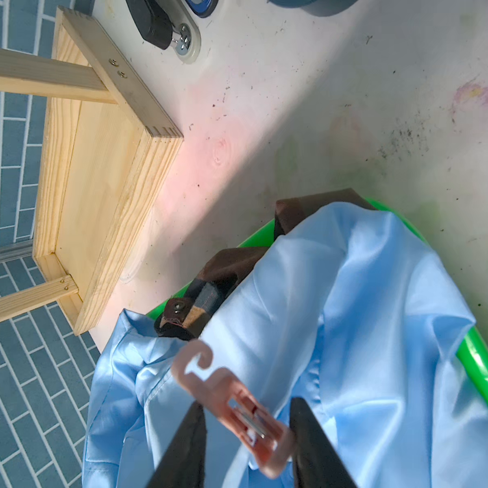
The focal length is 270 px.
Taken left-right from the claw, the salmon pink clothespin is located 0.8 centimeters right.
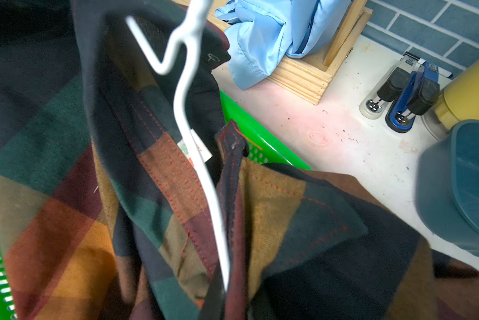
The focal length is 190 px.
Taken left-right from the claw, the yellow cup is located 33.8 centimeters right.
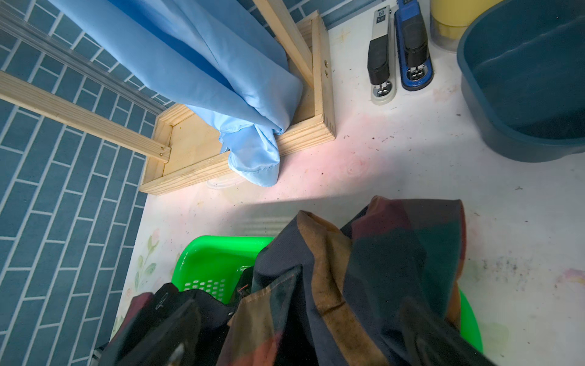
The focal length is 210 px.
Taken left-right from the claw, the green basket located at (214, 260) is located 13.9 centimeters left.
